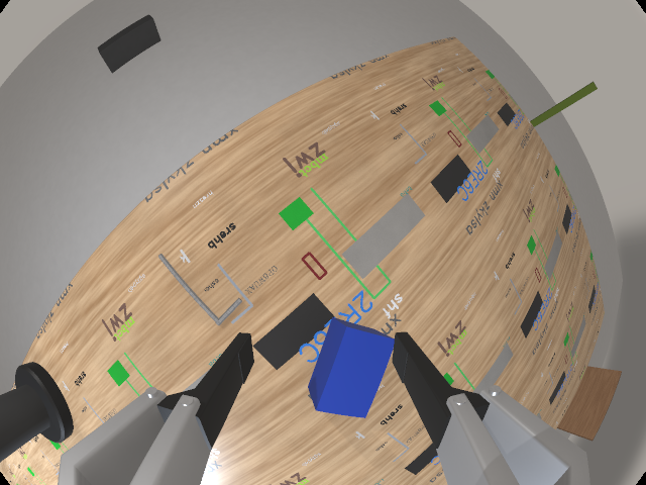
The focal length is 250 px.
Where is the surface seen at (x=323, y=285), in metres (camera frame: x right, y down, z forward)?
(0.000, 0.031, 0.174)

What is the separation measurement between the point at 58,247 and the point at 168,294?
5.109 feet

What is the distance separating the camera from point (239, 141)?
177 mm

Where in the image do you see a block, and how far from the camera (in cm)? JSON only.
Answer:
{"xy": [349, 369], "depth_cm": 13.3}

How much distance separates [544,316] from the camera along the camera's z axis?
0.727 ft

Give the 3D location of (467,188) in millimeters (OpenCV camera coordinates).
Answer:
(146, -54, 215)

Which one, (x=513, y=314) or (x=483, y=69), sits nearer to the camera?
(x=513, y=314)

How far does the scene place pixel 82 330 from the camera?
128mm

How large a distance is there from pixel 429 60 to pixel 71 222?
167.7 centimetres

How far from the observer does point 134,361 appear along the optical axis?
13.7 centimetres

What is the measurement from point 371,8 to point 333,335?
2641 mm

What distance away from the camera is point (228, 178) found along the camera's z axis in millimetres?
172

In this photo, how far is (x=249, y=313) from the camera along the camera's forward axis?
0.162 metres

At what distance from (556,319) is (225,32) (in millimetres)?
2123

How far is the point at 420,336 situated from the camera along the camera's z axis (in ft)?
0.601

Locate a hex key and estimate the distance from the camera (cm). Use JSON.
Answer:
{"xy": [197, 298], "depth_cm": 15.3}

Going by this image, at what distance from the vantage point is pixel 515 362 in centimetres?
20.3

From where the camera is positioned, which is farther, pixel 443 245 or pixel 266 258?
pixel 443 245

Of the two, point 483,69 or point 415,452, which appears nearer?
point 415,452
